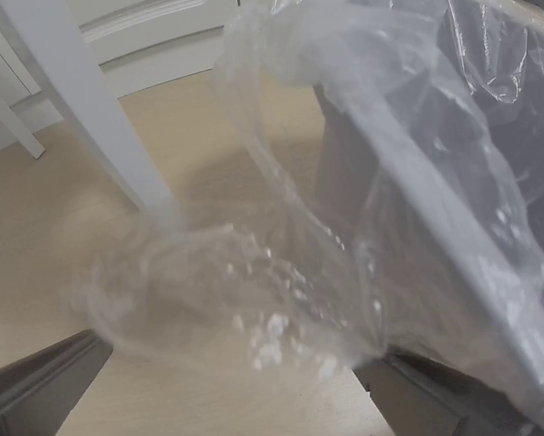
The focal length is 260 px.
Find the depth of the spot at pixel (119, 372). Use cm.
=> 22.4
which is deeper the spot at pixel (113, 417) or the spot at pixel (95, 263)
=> spot at pixel (95, 263)
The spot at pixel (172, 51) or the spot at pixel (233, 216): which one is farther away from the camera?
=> spot at pixel (172, 51)
